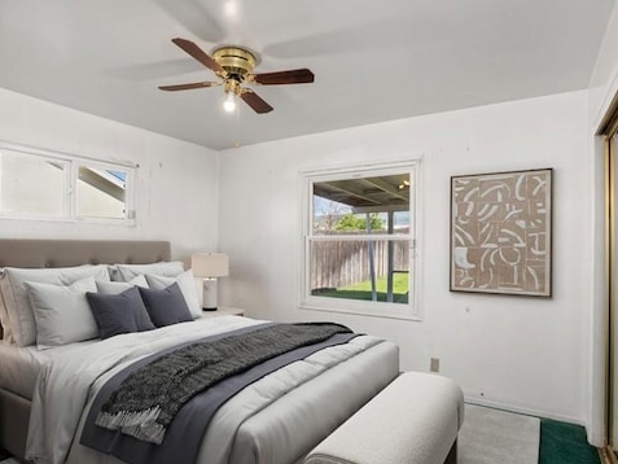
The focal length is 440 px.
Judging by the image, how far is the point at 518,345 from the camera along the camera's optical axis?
11.2 ft

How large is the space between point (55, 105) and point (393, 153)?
2860 mm

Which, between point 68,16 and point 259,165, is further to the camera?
point 259,165

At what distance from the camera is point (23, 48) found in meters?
2.66

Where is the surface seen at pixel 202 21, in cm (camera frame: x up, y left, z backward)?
(109, 55, -234)

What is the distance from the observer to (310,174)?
4521mm

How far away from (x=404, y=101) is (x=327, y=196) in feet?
4.27

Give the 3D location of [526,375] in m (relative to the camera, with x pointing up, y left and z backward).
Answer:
(-1.10, -1.68, -3.39)

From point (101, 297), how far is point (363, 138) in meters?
2.63

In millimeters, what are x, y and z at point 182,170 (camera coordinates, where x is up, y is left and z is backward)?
(649, 1345, -4728)

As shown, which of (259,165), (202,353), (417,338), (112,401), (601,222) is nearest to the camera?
(112,401)

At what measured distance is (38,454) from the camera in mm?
2235

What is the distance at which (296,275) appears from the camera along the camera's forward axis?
180 inches

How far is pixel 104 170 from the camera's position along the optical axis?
404cm

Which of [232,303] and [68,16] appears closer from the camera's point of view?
[68,16]

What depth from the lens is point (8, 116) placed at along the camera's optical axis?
3331 mm

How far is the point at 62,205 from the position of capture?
3.73 metres

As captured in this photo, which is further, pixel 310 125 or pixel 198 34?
pixel 310 125

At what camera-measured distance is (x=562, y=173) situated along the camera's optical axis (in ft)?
10.9

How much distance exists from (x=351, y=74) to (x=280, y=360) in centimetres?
192

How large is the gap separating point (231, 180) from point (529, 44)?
131 inches

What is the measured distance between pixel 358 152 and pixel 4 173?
9.54 feet

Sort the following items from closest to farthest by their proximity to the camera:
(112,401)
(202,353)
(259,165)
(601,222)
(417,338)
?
(112,401), (202,353), (601,222), (417,338), (259,165)
